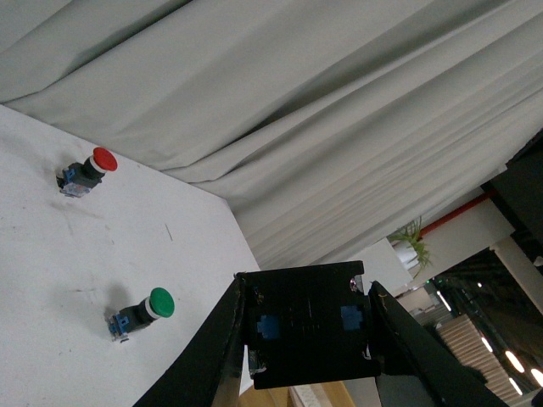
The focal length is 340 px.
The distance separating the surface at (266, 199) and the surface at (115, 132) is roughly 0.54 meters.
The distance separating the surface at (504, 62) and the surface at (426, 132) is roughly 0.27 meters.
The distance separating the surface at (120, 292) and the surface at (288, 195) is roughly 0.65 meters.
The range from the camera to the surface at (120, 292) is 0.45 meters.
